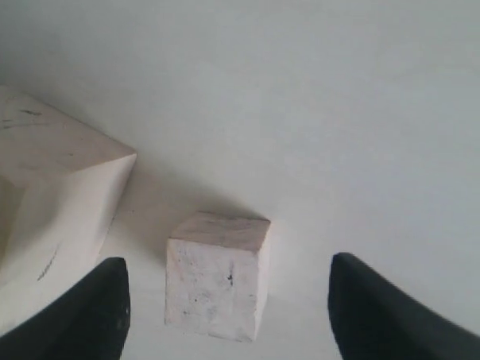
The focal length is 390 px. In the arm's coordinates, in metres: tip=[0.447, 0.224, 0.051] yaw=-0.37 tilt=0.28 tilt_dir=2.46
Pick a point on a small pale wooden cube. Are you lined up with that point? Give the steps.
Small pale wooden cube: at (218, 253)
Going straight down, the gripper lands at: (252, 234)
Gap right in the picture ≈ -0.011 m
Gap up in the picture ≈ -0.007 m
Picture right, in the arm's axes = (cos(yaw), sin(yaw)) = (cos(-0.37), sin(-0.37)) = (0.932, -0.362)
Picture up, in the arm's axes = (-sin(yaw), cos(yaw)) = (0.362, 0.932)
Move = gap right × picture right + gap up × picture up = -0.011 × (0.932, -0.362) + (-0.007) × (0.362, 0.932) = (-0.013, -0.003) m
New position = tip + move = (0.447, 0.224) + (-0.013, -0.003) = (0.434, 0.221) m
Distance to move = √((-0.013)² + (-0.003)²) = 0.013 m
Lined up (within 0.02 m)? 0.013 < 0.02, so yes
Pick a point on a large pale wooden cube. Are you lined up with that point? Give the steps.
Large pale wooden cube: at (49, 176)
Going straight down, the gripper lands at: (252, 234)
Gap right in the picture ≈ -0.068 m
Gap up in the picture ≈ 0.025 m
Picture right, in the arm's axes = (cos(yaw), sin(yaw)) = (cos(-0.37), sin(-0.37)) = (0.932, -0.362)
Picture up, in the arm's axes = (-sin(yaw), cos(yaw)) = (0.362, 0.932)
Move = gap right × picture right + gap up × picture up = -0.068 × (0.932, -0.362) + 0.025 × (0.362, 0.932) = (-0.054, 0.048) m
New position = tip + move = (0.447, 0.224) + (-0.054, 0.048) = (0.393, 0.272) m
Distance to move = √((-0.054)² + 0.048²) = 0.072 m
Lined up (within 0.02 m)? 0.072 ≥ 0.02, so no
